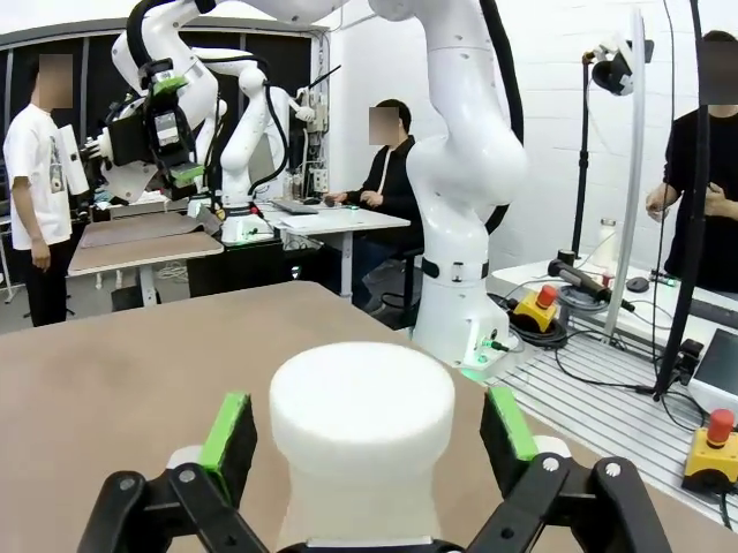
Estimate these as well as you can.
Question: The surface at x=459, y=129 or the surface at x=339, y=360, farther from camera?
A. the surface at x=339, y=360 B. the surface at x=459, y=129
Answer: B. the surface at x=459, y=129

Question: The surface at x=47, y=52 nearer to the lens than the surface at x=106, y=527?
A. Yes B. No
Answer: B. No

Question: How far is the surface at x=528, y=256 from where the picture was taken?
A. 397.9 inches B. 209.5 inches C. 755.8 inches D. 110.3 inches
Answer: D. 110.3 inches

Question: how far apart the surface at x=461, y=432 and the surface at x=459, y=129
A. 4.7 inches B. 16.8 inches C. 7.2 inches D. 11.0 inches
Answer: B. 16.8 inches

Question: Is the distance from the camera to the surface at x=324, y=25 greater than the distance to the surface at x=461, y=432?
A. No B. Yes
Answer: B. Yes

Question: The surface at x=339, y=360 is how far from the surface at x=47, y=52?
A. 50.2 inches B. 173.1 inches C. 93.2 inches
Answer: B. 173.1 inches

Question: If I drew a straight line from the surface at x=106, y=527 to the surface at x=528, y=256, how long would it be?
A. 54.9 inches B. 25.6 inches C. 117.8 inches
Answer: C. 117.8 inches

